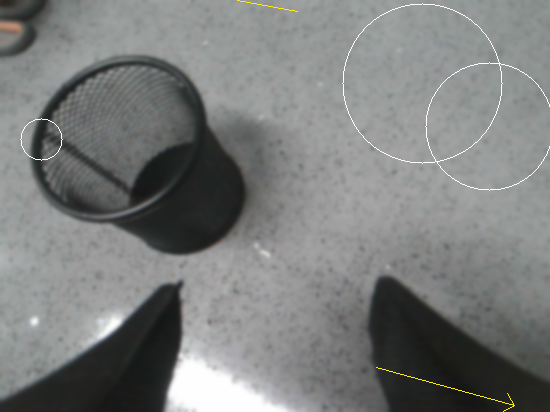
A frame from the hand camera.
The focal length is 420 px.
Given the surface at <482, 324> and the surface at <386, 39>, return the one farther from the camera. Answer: the surface at <386, 39>
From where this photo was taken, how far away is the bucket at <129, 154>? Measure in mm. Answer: about 281 millimeters
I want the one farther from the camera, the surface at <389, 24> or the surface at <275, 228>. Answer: the surface at <389, 24>
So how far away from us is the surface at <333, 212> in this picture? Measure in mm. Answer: about 272 millimeters
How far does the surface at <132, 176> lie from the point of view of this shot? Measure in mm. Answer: about 291 millimeters
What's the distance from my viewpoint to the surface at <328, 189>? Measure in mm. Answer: about 278 millimeters
